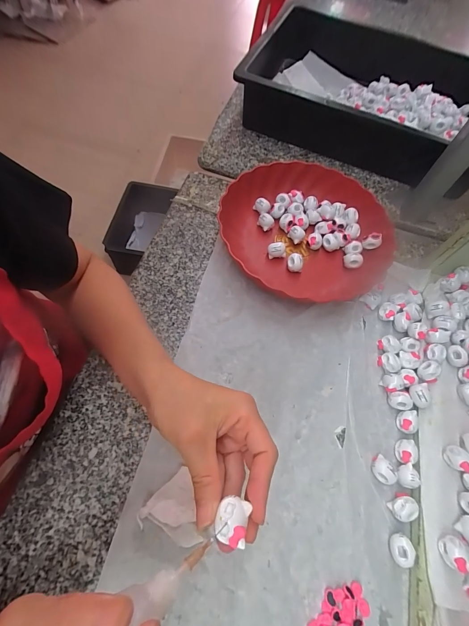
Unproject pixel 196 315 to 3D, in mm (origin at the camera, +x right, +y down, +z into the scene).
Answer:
(-51, 4, 392)

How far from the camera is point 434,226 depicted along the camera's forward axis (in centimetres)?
49.6

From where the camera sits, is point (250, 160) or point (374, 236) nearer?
point (374, 236)

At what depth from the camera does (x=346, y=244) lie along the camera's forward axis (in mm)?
449

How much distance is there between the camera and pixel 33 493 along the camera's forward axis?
292 millimetres

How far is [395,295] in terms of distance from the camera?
0.412 m

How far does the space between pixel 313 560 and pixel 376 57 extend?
89.0cm

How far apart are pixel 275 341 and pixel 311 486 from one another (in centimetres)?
16.4

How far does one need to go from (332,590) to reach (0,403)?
0.330 meters

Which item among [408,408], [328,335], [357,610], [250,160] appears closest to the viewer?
[357,610]

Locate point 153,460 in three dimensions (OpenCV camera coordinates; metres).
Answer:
(-0.086, 0.156, 0.314)

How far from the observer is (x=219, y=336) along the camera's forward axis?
0.380 metres

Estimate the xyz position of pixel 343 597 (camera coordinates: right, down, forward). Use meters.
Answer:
(0.101, 0.263, 0.273)

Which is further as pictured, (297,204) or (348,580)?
(297,204)

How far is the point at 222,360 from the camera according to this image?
366 mm

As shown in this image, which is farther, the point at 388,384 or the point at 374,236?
the point at 374,236

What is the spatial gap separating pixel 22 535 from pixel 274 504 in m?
0.244

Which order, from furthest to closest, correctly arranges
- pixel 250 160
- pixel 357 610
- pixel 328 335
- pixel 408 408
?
1. pixel 250 160
2. pixel 328 335
3. pixel 408 408
4. pixel 357 610

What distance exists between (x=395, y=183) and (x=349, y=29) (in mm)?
333

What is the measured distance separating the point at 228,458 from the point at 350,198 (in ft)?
1.404

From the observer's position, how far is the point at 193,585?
27.2cm

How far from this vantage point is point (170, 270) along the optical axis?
42.1 cm

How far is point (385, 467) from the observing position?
312 mm
